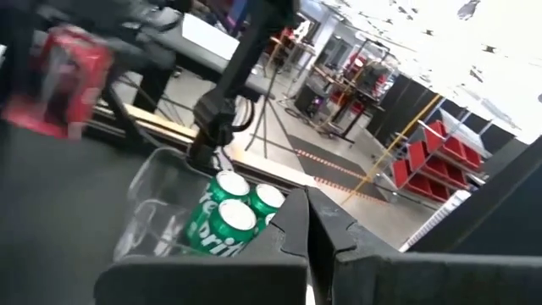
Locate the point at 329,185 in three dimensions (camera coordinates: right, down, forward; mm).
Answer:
(588, 350, 2974)

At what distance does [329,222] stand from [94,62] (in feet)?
1.048

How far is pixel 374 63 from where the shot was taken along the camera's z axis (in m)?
4.289

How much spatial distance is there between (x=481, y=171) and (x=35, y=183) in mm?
3778

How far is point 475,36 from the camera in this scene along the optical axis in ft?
12.610

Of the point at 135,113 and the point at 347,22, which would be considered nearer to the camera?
the point at 135,113

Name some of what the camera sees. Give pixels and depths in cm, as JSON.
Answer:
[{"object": "can", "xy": [72, 63], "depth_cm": 27.9}]

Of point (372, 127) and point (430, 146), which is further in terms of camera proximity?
point (372, 127)

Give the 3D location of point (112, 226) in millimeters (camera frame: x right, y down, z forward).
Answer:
(-242, 109, 401)

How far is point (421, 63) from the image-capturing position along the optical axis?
4501mm

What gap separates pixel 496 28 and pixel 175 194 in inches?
184.92

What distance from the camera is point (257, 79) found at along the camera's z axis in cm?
101.6

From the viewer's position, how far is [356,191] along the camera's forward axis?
3.237 metres

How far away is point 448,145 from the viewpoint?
3475 millimetres

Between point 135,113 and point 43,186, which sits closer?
point 43,186

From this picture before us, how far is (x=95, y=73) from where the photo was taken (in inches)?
11.45

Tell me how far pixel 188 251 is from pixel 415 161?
3.669 meters

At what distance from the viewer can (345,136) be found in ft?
15.662
